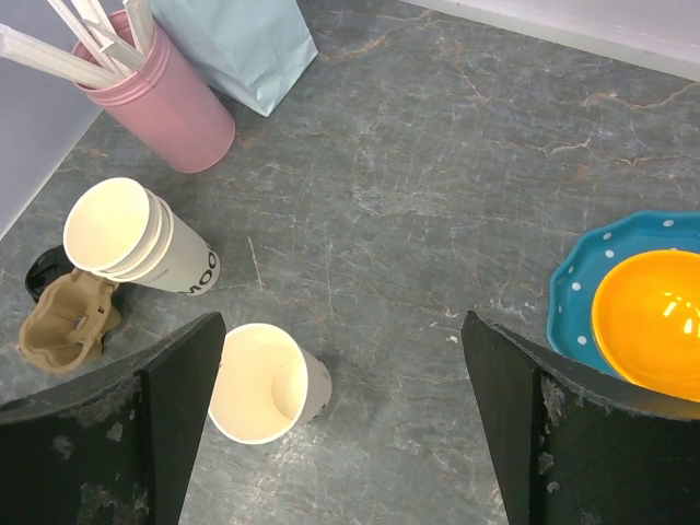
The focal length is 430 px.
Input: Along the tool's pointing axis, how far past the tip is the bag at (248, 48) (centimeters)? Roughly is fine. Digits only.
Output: 41
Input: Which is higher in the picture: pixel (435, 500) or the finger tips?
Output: The finger tips.
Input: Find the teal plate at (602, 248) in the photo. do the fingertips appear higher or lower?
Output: Lower.
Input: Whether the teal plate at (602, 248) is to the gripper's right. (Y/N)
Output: Y.
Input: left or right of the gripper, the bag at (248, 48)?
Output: left
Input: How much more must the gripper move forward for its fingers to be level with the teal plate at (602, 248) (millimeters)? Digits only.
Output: 179
